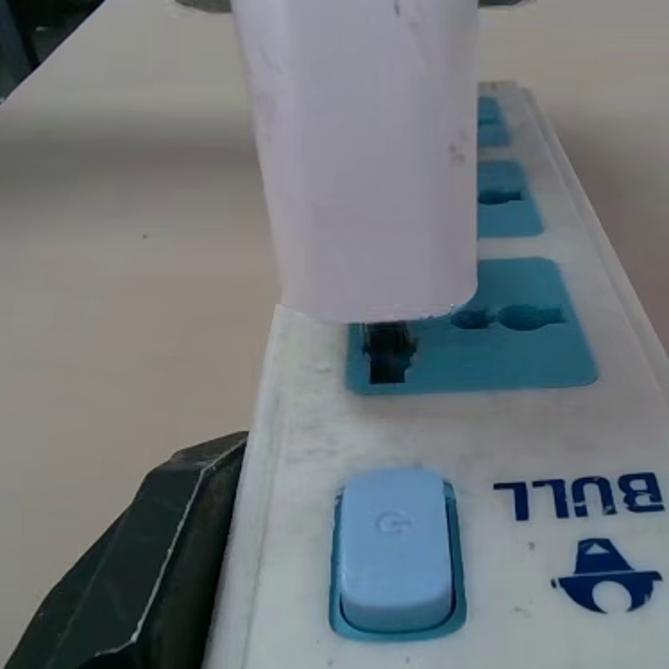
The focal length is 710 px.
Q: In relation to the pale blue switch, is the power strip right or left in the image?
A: Right
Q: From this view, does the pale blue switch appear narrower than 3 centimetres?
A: Yes
